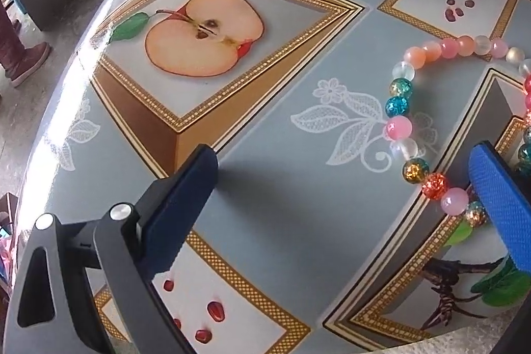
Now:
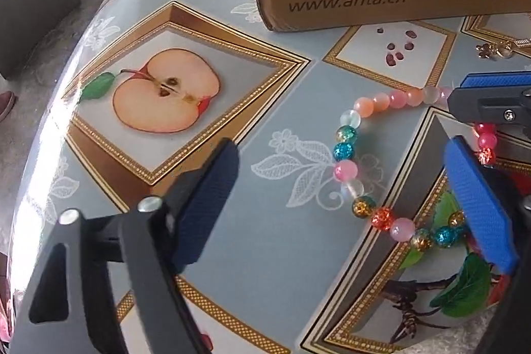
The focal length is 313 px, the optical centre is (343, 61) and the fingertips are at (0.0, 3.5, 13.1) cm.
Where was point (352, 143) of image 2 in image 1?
[408, 98]
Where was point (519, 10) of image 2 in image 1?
out of view
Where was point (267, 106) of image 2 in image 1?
[314, 52]
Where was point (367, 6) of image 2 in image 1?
out of view
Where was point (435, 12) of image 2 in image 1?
out of view
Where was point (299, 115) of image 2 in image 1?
[348, 64]
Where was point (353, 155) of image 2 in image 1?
[408, 111]
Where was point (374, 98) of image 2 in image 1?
[425, 46]
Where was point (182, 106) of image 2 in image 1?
[220, 50]
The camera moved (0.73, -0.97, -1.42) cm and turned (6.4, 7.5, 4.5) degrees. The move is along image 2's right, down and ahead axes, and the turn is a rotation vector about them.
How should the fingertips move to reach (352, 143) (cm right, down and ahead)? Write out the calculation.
Same point in image 1: (408, 98)
Lens distortion: small
With the camera's turn undone = (408, 98) rotated by (-6.4, -7.5, -4.5) degrees = (371, 129)
Disparity in x = 371 - 352 = 19 px
Pixels from centre = 371 - 343 = 28 px
Depth = (focal length * move right - pixels from centre * move ahead) / disparity = (313 * 0.73 - 28 * (-1.42)) / 19 = (228.49 - (-39.76)) / 19 = 268.25 / 19 = 14.1 cm
Right of the camera = (x - centre x) * depth / focal length = (352 - 343) * 14.1 / 313 = 0.4 cm
Down from the camera = (y - centre y) * depth / focal length = (143 - 61) * 14.1 / 313 = 3.7 cm
Offset = (right, down, depth) - fingertips = (0.4, 3.7, 14.1) - (0.0, 3.5, 13.1) = (0.4, 0.2, 1.0) cm
Would the fingertips close on that exact spot? maybe
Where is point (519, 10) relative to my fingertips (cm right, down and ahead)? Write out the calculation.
Same point in image 1: out of view, so can't triangulate
Depth ≈ 23.8 cm
Right of the camera ≈ 15.3 cm
Down from the camera ≈ -4.3 cm
Offset = (right, down, depth) - fingertips = (15.3, -4.3, 23.8) - (0.0, 3.5, 13.1) = (15.3, -7.8, 10.7) cm
Would the fingertips close on that exact spot? no
